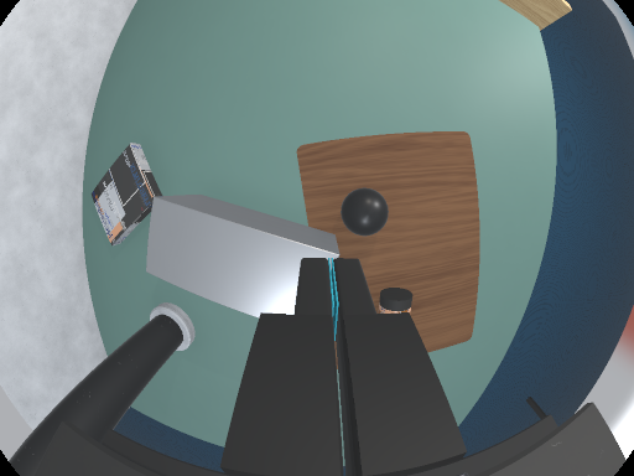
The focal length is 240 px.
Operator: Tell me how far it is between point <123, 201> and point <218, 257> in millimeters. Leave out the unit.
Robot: 242
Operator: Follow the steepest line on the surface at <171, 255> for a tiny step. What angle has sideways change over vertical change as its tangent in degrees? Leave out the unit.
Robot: 90
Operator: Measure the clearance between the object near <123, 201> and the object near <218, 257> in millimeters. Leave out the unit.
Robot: 64
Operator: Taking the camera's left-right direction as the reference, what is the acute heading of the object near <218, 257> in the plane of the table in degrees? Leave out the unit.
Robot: 17
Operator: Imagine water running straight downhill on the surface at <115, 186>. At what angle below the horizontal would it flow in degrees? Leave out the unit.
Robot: 0
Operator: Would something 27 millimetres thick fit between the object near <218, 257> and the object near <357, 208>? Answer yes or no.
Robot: no
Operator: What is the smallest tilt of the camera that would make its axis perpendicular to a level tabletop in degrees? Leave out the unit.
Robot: 11
